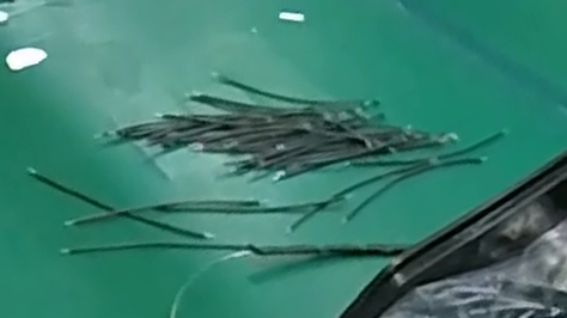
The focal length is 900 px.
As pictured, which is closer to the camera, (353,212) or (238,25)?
(353,212)

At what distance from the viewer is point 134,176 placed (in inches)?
17.68

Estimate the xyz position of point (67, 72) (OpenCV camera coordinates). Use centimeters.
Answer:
(-12.5, -5.1, 51.1)

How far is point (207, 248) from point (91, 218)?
0.190 ft

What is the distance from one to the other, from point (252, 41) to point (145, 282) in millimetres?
222

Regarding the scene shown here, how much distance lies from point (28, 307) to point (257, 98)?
191mm

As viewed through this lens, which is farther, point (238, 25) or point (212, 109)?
point (238, 25)

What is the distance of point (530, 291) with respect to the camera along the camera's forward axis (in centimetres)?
38.4

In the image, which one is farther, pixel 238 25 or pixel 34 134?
pixel 238 25

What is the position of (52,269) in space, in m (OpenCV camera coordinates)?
(-0.103, 0.050, 0.393)

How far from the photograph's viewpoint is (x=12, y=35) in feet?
1.75

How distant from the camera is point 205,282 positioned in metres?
0.40

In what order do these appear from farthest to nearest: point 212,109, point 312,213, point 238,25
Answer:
point 238,25 → point 212,109 → point 312,213

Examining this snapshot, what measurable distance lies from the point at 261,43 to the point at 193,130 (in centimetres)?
11.1

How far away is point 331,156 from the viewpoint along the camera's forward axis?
0.48m

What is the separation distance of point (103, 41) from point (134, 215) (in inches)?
6.39

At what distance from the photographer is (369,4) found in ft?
1.99

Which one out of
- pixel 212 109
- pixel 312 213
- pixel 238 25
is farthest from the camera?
pixel 238 25

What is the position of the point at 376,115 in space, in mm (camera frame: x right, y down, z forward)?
(50, -24, 514)

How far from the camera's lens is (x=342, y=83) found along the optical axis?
1.775 ft

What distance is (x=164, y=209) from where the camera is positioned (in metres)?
0.43

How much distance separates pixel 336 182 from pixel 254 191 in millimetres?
43

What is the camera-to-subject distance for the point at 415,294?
331mm
